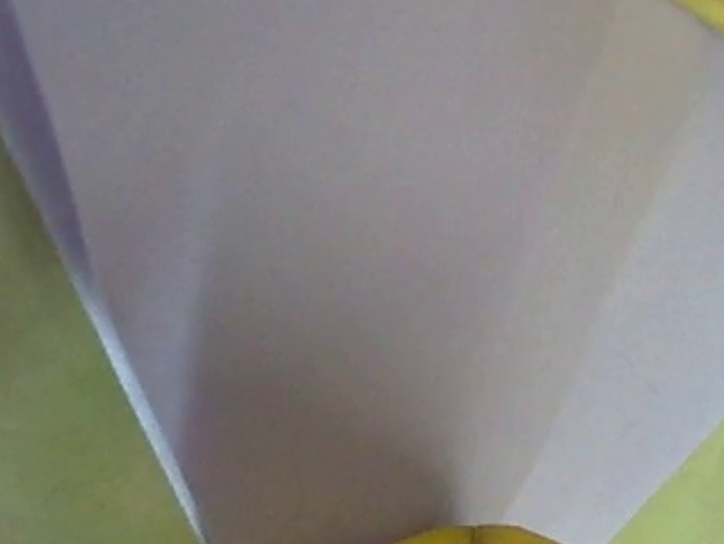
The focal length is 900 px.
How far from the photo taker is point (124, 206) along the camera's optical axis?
0.07 m

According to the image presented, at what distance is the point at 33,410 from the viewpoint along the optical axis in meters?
0.07

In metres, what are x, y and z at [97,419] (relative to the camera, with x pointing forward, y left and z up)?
(0.069, 0.019, -0.011)

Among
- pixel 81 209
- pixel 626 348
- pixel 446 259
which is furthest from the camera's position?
pixel 626 348

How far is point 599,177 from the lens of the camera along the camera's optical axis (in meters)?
0.10

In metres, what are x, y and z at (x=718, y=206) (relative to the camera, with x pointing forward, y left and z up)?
(0.111, -0.046, 0.008)

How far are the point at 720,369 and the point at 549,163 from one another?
0.05 metres

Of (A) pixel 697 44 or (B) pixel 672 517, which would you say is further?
(B) pixel 672 517

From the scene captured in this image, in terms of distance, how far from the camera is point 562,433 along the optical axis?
103 millimetres

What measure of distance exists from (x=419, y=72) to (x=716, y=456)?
0.08m

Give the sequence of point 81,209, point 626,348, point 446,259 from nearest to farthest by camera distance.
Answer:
1. point 81,209
2. point 446,259
3. point 626,348

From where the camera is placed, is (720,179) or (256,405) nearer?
(256,405)

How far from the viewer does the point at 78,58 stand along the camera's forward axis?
0.203 feet

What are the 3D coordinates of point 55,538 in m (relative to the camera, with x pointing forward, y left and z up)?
(0.069, 0.022, -0.019)

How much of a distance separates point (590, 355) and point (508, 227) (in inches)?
0.88

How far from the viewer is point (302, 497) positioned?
8.2cm

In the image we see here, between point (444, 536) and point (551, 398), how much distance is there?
2.2cm

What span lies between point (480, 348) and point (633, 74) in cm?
3.5

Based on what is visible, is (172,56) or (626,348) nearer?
(172,56)

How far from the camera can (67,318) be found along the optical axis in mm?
65

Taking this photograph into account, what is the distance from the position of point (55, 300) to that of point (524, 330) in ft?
0.16

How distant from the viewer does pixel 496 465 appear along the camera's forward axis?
3.82 inches

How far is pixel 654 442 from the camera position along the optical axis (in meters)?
0.11
